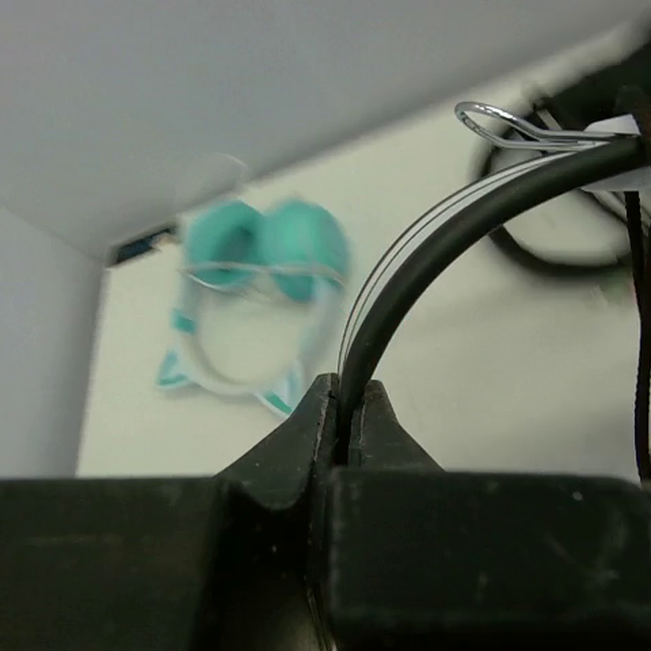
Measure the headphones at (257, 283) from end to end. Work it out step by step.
Real span ≈ 17.1 cm
Edges: (234, 396), (274, 206)
Span in pixels = sqrt((274 - 234)^2 + (396 - 206)^2) = 194 px
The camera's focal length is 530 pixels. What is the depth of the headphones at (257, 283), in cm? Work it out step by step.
Distance = focal length * real span / span in pixels = 530 * 17.1 / 194 = 46.7 cm
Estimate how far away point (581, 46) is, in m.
0.487
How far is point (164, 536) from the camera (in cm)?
3.4
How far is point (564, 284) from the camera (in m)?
0.408
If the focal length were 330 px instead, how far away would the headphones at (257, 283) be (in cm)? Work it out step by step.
Distance = focal length * real span / span in pixels = 330 * 17.1 / 194 = 29.1 cm
